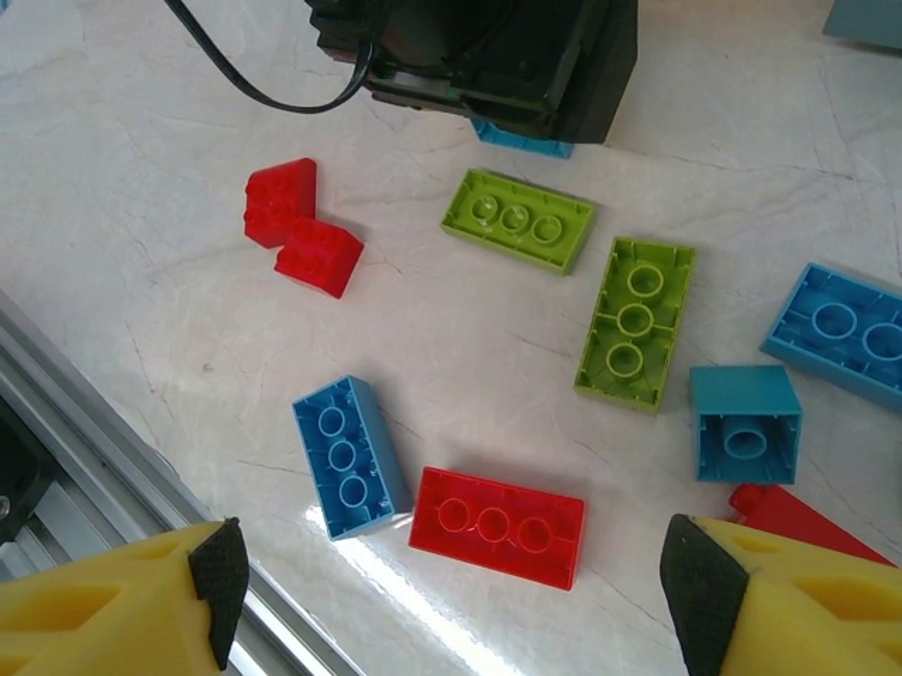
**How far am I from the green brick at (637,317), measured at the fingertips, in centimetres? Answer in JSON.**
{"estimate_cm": 15.0}

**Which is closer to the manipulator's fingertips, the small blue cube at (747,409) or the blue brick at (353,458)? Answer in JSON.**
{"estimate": "small blue cube"}

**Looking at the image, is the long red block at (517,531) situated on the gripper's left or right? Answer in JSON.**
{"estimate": "right"}

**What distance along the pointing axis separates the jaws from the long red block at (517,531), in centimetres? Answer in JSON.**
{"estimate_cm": 8.5}

